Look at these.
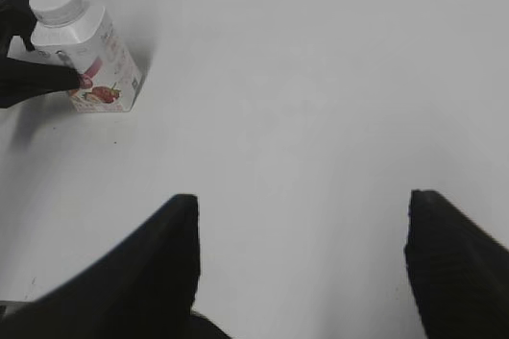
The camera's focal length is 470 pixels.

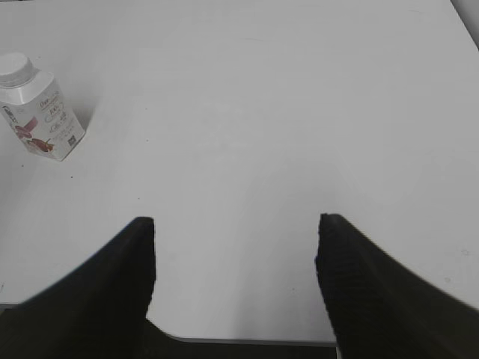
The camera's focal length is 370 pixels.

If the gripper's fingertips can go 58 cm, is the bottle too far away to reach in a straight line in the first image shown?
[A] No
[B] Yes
[A]
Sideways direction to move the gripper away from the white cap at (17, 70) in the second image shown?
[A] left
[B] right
[B]
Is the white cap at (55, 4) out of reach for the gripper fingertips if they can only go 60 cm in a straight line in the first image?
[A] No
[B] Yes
[A]
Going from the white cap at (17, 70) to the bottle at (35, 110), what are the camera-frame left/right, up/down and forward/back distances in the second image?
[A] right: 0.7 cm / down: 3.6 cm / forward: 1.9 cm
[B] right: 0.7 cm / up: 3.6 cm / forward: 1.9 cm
[A]
